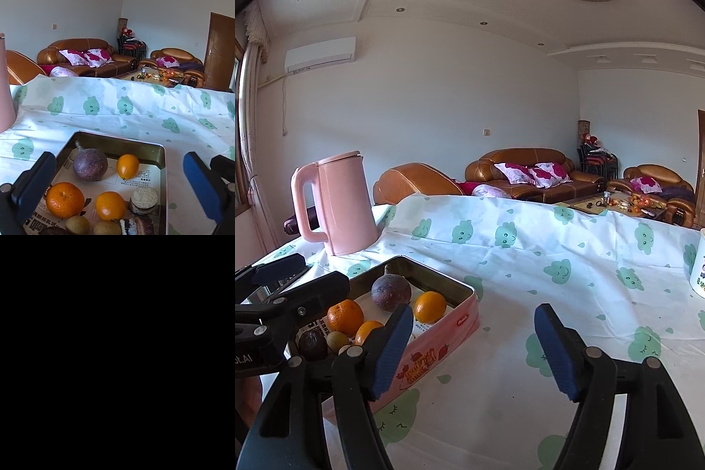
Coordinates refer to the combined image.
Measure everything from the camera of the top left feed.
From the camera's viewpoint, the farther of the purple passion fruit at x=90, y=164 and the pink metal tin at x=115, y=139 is the pink metal tin.
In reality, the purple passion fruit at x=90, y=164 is forty-seven millimetres wide.
